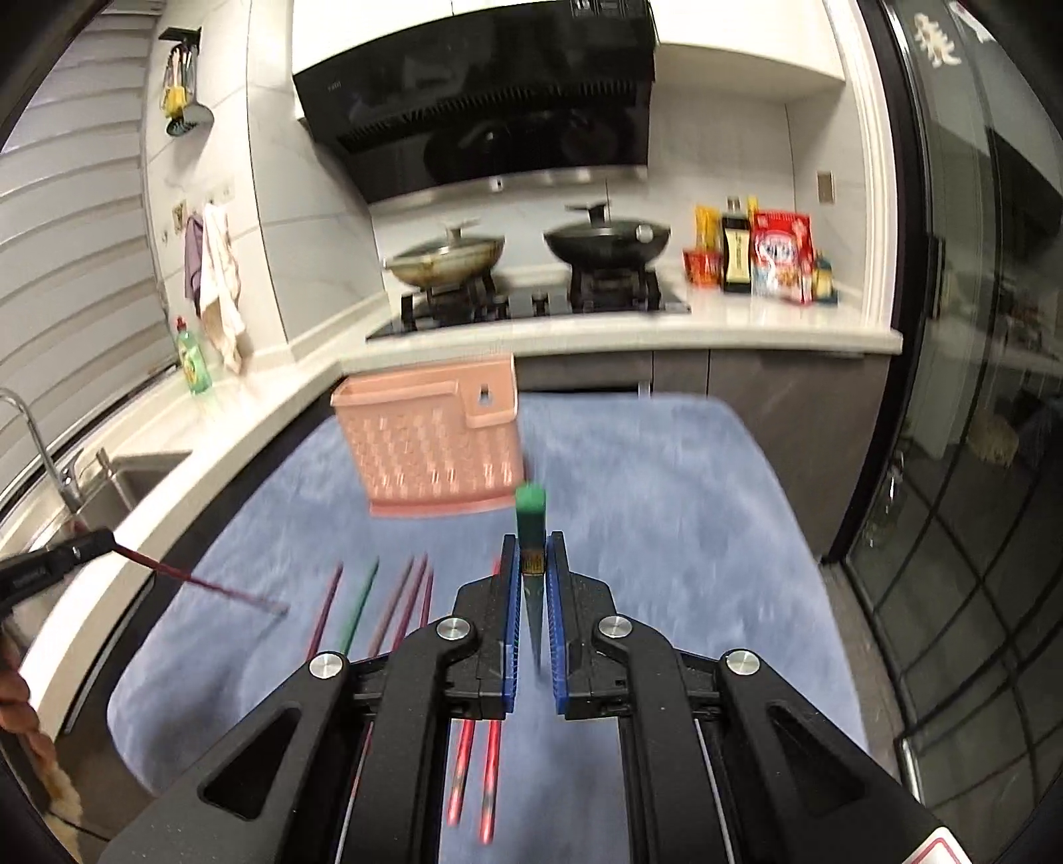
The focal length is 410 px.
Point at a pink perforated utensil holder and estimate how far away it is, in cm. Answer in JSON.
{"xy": [433, 439], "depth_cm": 39.5}
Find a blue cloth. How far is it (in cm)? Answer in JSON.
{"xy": [666, 502], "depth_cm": 41.5}
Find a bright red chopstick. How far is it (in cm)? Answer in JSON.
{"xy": [319, 628], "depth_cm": 30.8}
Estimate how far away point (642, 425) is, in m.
0.555
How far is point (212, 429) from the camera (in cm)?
60.1
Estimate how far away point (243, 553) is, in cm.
39.7
